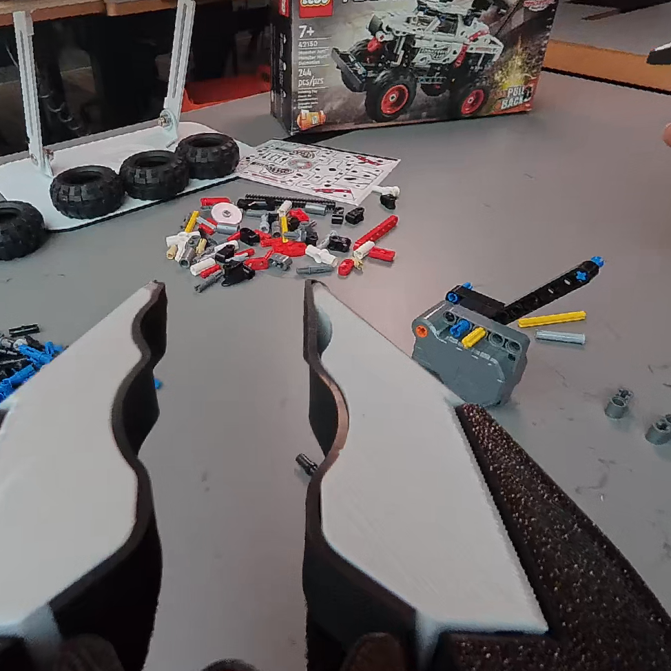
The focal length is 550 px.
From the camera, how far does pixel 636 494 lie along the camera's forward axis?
250 millimetres

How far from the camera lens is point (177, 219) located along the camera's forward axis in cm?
42.0

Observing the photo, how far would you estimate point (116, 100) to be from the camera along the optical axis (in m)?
1.958

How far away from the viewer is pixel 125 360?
3.90 inches

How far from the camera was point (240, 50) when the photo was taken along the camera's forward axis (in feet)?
8.240

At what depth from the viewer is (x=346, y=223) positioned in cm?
42.8

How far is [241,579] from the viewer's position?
0.200m
